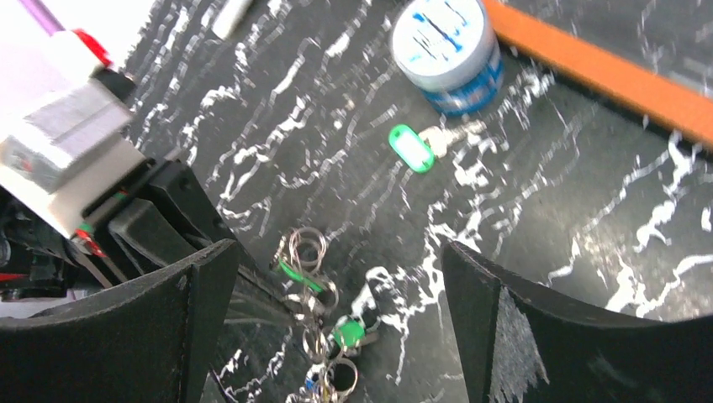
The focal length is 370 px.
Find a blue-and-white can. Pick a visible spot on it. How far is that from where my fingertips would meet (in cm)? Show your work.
Where the fingertips would meet: at (337, 248), depth ≈ 14.9 cm
Blue-and-white can: at (444, 41), depth ≈ 23.2 cm
Ahead = object depth − fingertip depth = 23.2 − 14.9 = 8.3 cm
Right of the fingertips ≈ 6.4 cm
Down from the fingertips ≈ -12.2 cm
Distance = √(ahead² + right² + down²) = √(8.3² + 6.4² + (-12.2)²) = 16.1 cm
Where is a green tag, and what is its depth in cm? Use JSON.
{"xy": [407, 143], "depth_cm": 30.7}
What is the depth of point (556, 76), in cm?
26.1
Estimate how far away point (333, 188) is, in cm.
34.2
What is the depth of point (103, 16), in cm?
55.6
